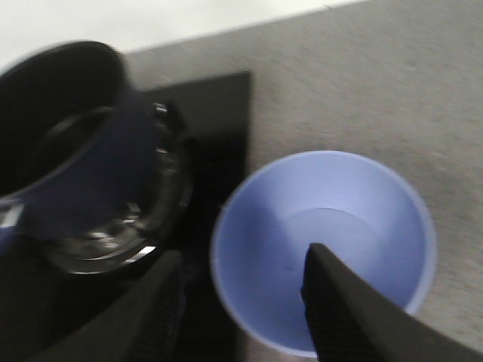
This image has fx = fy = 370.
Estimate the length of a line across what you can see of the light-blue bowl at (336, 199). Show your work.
Physical size ~ 15.3 cm
Edges: (218, 292), (423, 202)
Apparent size = sqrt((423 - 218)**2 + (292 - 202)**2) = 224 px
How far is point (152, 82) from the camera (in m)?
0.52
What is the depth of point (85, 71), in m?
0.37
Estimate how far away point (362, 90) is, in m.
0.41
